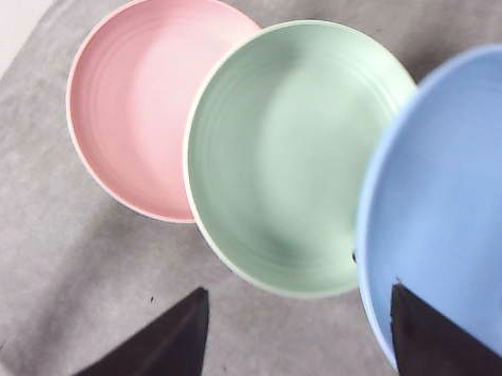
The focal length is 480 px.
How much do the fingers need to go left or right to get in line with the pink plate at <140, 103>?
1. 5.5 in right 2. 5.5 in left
2. 5.5 in left
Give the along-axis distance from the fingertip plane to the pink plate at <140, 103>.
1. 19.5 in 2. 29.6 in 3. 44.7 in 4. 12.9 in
4. 12.9 in
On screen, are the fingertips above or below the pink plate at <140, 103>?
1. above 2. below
2. below
